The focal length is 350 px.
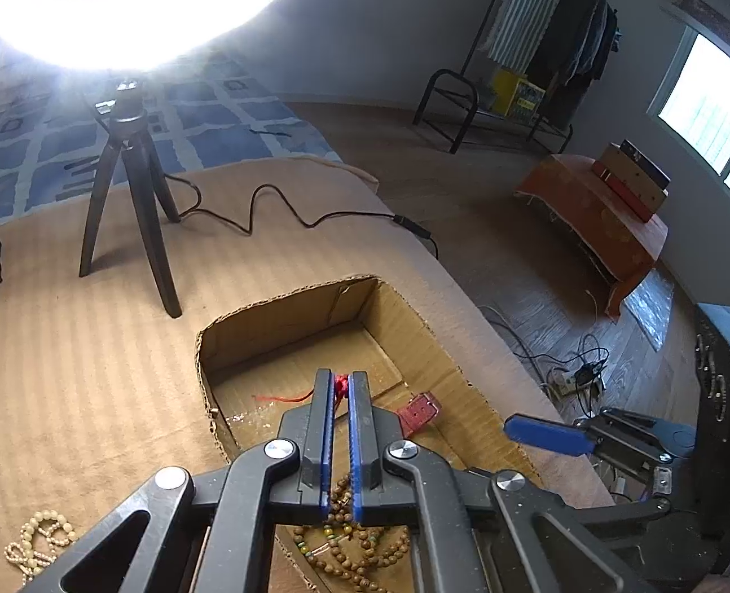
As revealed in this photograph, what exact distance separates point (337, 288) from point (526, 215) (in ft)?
4.774

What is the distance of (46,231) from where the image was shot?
27.5cm

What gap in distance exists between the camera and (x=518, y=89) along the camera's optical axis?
161.4 cm

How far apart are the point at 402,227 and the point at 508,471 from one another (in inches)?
17.33

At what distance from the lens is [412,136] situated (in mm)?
1623

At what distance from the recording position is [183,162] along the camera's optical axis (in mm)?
442

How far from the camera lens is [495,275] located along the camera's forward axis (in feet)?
3.507

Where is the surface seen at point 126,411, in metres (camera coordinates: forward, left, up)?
(0.212, 0.183, -0.091)

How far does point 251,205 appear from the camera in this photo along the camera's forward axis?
403 millimetres

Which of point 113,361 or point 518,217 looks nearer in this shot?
point 113,361

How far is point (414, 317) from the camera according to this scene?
285 millimetres

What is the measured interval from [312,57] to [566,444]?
1778 millimetres

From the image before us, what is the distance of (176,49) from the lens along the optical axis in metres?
0.162

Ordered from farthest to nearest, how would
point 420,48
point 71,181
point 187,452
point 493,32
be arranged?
point 420,48, point 493,32, point 71,181, point 187,452

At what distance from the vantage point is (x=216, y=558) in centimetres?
4.3

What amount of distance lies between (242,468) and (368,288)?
0.241 meters

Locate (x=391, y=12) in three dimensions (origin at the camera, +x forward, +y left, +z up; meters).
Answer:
(1.351, -0.171, 1.460)

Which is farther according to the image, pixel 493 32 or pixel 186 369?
pixel 493 32

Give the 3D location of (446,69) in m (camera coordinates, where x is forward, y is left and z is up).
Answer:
(1.461, -0.435, 1.143)

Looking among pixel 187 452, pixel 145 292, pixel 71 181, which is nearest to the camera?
pixel 187 452

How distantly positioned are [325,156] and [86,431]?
0.540 metres

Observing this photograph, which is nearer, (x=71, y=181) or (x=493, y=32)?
(x=71, y=181)

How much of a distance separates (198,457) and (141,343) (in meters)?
0.113
